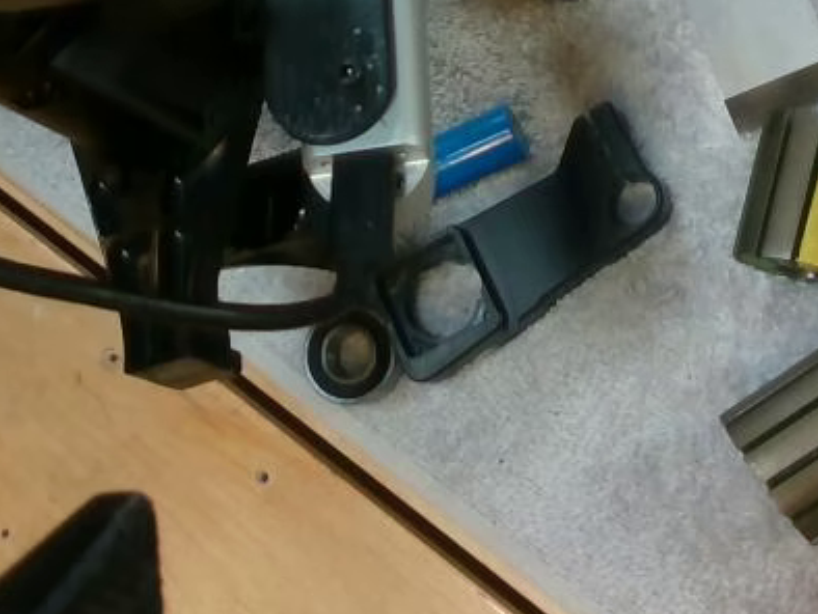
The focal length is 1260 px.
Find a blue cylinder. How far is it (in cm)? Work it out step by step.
Position in the image: (488, 144)
Edge pixels: (462, 124), (484, 176)
Size in the image = √((484 − 462)² + (176 − 124)²) = 56 px
Physical size ≈ 1.7 cm
Distance = focal length × physical size / size in the image = 1260 × 1.7 / 56 = 38.2 cm
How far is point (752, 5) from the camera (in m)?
0.338
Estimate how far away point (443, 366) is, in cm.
37.6
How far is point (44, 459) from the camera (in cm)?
42.7
